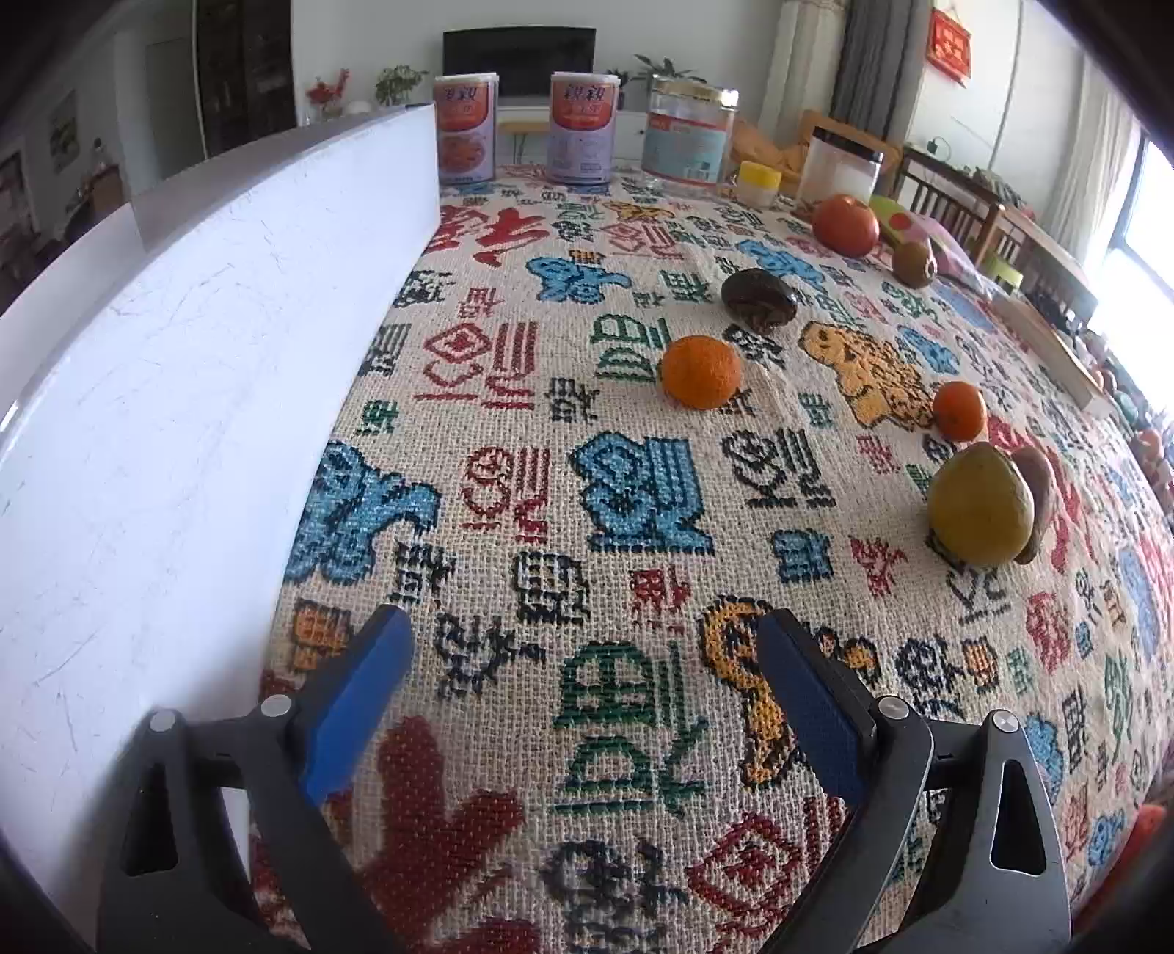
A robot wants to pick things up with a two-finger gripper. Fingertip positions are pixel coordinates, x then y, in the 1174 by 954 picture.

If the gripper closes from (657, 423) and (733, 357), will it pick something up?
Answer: Yes

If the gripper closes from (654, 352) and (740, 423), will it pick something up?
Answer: Yes

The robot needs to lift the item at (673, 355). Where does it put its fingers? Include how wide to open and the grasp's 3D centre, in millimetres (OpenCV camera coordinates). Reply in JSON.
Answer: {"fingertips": [[621, 346], [778, 426]], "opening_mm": 75, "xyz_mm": [48, -43, 181]}

